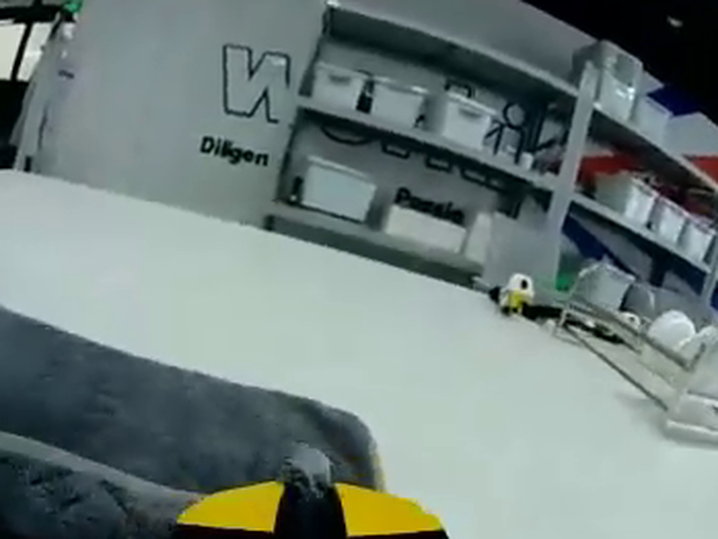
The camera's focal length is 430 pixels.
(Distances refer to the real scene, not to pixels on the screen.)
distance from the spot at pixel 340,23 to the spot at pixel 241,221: 1.38m
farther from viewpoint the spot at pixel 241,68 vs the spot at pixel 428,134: The spot at pixel 241,68
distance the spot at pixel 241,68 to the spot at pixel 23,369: 2.69m
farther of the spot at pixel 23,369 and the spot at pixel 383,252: The spot at pixel 383,252
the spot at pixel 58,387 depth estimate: 0.23m
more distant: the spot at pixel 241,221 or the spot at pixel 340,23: The spot at pixel 241,221
